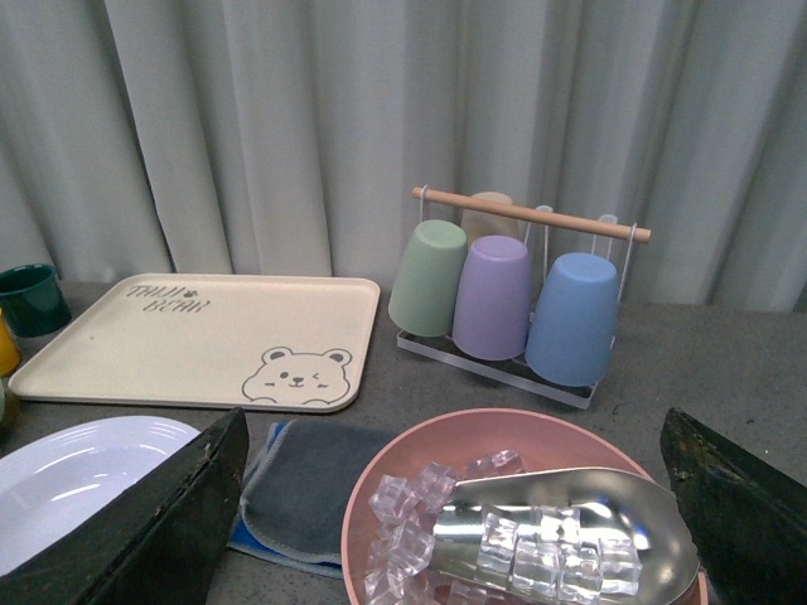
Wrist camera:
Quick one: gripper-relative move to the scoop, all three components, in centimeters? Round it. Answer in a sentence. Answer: Expressed in the hand's own frame, the displacement to the scoop is 7 cm right, 20 cm down and 12 cm forward.
